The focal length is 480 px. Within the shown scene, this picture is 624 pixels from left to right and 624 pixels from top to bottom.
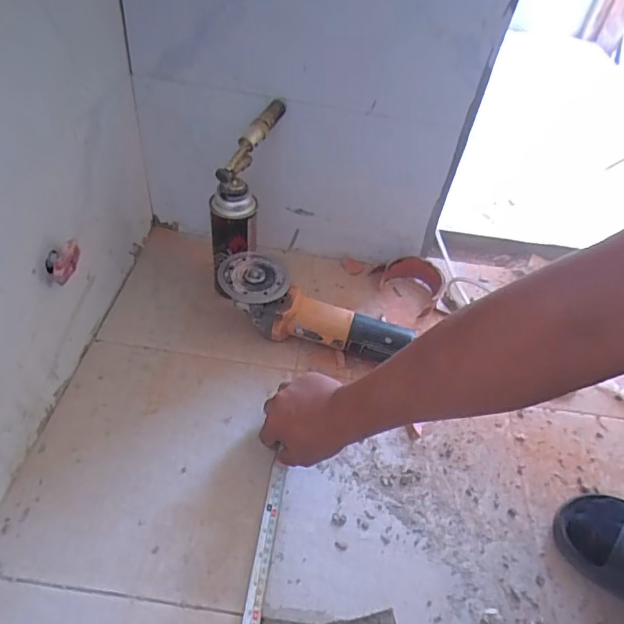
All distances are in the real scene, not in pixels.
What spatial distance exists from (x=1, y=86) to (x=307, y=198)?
443mm

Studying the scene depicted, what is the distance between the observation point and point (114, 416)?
0.608 m

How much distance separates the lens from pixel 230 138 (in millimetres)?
766

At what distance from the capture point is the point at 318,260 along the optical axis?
0.873 m

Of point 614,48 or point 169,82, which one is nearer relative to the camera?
point 169,82

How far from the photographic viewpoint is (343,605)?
0.486m

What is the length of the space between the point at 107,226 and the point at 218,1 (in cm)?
32.8

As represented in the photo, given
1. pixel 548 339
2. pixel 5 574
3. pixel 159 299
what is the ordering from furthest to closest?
pixel 159 299
pixel 5 574
pixel 548 339

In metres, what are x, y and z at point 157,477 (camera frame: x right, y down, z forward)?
(-0.179, 0.192, 0.560)

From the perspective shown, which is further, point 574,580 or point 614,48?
point 614,48

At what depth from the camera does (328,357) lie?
2.300 ft

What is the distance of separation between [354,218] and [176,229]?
0.332 metres

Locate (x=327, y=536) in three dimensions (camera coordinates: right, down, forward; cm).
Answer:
(1.7, 24.7, 53.0)

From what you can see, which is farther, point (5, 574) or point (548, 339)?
point (5, 574)

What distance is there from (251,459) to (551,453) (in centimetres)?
39.1

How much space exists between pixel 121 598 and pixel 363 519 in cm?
26.0

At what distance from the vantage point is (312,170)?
77.7 cm

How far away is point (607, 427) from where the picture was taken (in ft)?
2.183

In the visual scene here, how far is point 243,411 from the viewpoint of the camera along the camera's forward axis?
625 millimetres

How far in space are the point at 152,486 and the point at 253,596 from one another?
0.166 metres

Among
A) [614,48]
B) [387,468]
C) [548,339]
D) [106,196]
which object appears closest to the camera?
[548,339]

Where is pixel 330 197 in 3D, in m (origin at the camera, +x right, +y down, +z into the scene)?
(0.032, -0.191, 0.805)

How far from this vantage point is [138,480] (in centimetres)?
55.5
